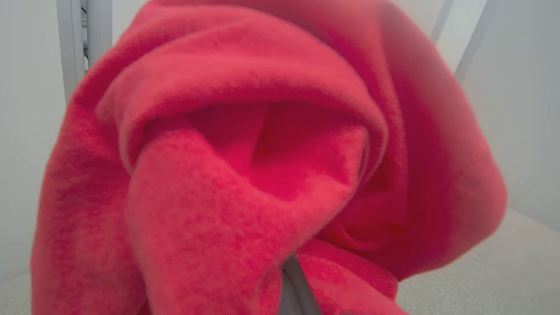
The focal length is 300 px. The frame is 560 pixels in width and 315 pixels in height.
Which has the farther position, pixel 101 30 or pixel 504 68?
pixel 504 68

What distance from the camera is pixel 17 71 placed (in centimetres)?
35.0

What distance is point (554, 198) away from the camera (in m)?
0.726

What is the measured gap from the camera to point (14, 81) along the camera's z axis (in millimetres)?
351

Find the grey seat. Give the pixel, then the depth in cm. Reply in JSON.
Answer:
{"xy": [516, 290], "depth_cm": 42.0}

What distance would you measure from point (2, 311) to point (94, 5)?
1.293 feet

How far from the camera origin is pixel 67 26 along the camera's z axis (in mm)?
371

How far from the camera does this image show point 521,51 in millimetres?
733

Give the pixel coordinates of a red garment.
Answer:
(245, 151)

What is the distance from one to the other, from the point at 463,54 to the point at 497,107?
0.528 ft

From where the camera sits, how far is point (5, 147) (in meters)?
0.378

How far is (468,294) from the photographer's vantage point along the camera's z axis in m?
0.395

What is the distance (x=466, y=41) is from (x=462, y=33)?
0.024m

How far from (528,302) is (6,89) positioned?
0.742 meters

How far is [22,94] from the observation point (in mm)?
365

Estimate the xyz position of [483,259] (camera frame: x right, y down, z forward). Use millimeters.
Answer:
(291, 147, 464)

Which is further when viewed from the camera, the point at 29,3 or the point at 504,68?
the point at 504,68

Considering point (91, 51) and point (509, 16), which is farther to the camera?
point (509, 16)

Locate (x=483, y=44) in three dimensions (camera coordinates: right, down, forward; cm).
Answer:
(50.0, -27.9, 78.8)
